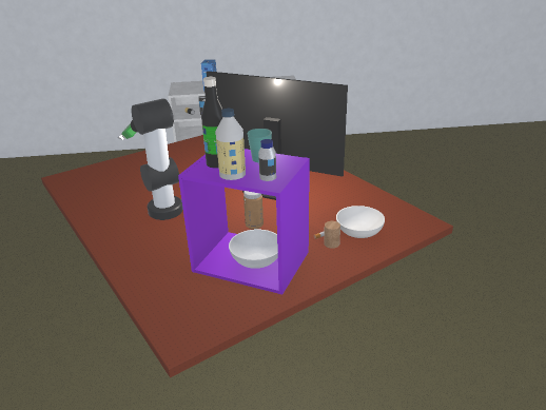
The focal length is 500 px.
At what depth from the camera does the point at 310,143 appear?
171.9cm

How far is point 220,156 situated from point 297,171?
20.4 cm

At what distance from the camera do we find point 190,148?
2.23 m

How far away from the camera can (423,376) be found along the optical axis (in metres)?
2.04

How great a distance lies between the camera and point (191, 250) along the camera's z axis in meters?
1.40

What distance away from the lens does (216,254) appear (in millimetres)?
1497

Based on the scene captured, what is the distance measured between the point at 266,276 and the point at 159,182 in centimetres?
50.8

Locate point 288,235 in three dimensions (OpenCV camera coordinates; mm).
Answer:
(40, 80, 1302)

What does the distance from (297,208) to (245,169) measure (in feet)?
0.60

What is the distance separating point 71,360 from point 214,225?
1162mm

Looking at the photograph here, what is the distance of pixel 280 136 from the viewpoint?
1751mm

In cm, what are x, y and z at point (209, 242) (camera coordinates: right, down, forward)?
(-19.2, 11.4, 149.1)

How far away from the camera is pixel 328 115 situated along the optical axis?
1.64 meters

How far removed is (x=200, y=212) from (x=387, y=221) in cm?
63.3

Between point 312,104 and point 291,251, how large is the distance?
0.55 meters

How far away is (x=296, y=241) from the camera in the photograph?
4.530 feet

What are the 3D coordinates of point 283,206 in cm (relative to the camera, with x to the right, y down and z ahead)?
(2.5, 0.2, 122.3)

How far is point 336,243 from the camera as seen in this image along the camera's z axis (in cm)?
152.0
